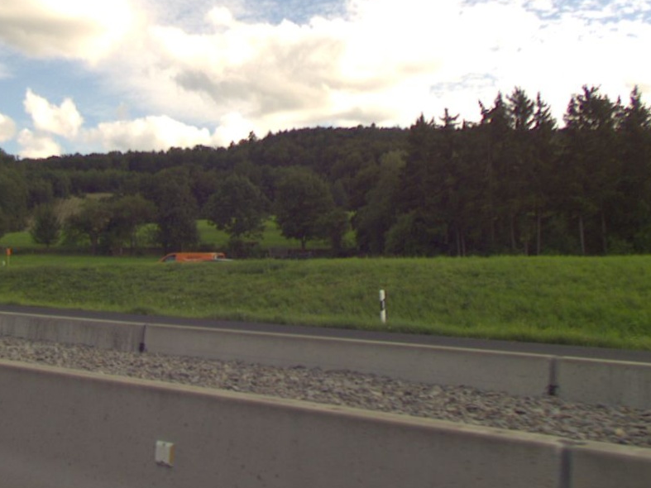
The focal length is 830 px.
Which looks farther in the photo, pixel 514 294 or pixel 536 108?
pixel 536 108

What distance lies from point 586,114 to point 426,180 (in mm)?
16726

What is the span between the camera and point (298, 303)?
87.8 ft

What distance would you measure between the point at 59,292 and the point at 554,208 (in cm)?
5425

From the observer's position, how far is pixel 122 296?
30.9m

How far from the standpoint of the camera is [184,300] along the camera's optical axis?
29130mm

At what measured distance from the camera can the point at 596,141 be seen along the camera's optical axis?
3077 inches

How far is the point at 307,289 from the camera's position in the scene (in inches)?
1107

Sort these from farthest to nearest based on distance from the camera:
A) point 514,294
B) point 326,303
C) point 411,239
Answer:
1. point 411,239
2. point 326,303
3. point 514,294

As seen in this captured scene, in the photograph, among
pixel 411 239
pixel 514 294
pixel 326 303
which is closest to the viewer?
pixel 514 294

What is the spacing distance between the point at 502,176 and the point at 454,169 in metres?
5.85

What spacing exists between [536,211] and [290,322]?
6215cm

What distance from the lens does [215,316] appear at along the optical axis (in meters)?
22.9

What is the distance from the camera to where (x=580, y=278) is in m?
25.3

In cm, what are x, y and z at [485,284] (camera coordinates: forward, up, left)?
(2585, -116, -466)

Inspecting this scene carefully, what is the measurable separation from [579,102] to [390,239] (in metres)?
21.4

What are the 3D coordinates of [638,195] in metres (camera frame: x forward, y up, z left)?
(79.84, 4.27, -27.61)

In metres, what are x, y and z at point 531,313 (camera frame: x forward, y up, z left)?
(23.12, -1.80, -5.34)

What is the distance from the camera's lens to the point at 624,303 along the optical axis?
22.4 metres

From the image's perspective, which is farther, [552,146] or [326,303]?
[552,146]

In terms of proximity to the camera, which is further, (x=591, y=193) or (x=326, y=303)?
(x=591, y=193)

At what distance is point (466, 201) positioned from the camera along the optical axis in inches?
3192

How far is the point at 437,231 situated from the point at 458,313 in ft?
171
